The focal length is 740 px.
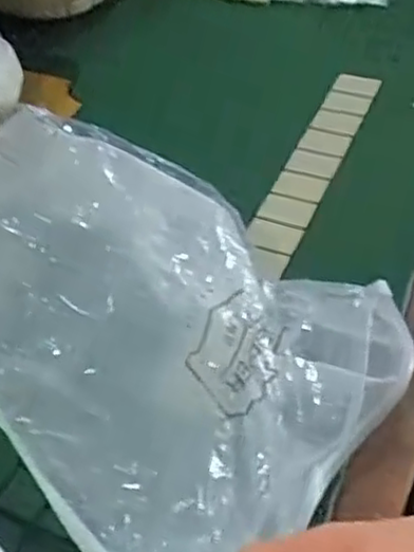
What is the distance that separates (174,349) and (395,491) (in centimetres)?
14.3

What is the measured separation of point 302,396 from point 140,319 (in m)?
0.107

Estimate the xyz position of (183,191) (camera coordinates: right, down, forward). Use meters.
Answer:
(-0.016, -0.054, 0.478)

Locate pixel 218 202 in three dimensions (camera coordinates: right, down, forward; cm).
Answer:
(0.7, -4.8, 48.6)

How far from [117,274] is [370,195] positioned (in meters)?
0.509

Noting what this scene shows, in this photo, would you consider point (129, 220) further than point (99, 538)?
Yes

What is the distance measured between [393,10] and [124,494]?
2.172 ft

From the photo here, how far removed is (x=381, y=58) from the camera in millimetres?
859

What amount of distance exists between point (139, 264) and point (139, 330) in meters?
0.041

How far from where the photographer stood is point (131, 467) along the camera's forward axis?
39.7 cm

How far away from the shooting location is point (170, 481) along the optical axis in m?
0.384

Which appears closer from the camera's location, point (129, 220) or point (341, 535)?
point (341, 535)

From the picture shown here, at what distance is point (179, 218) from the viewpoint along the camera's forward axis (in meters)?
0.469

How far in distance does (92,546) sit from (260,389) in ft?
0.381

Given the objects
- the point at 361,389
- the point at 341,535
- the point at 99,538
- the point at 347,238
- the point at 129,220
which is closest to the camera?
the point at 341,535

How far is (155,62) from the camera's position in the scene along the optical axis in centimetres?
80.1

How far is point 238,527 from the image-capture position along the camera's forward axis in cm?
35.5

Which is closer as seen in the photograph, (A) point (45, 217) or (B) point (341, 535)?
(B) point (341, 535)

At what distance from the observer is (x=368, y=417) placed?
41.0 centimetres

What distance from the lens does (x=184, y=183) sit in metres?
0.482

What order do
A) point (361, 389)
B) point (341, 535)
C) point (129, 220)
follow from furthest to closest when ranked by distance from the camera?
point (129, 220), point (361, 389), point (341, 535)

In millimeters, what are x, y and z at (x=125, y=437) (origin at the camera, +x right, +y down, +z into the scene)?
(-45, 89, 409)

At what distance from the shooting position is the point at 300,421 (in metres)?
0.396
